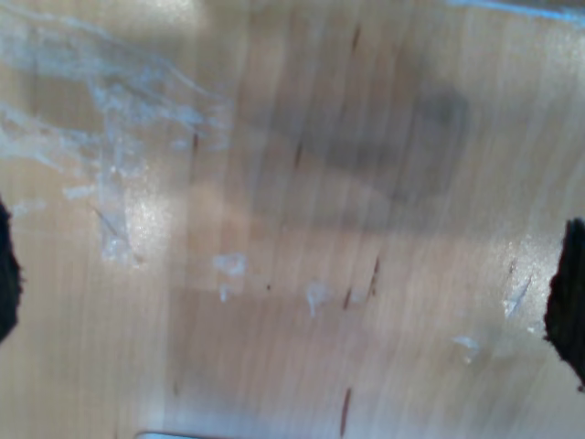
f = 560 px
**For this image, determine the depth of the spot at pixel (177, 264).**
0.172 m.

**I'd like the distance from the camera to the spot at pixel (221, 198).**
0.162 m.

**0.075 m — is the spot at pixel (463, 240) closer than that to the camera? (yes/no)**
No.

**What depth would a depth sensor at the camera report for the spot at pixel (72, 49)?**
0.145 m.

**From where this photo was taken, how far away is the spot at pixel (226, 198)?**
0.162 m.

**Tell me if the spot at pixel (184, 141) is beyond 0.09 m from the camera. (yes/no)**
Yes.

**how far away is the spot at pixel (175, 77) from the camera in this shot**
0.147 m.

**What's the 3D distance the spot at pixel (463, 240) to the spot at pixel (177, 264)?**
0.087 m.

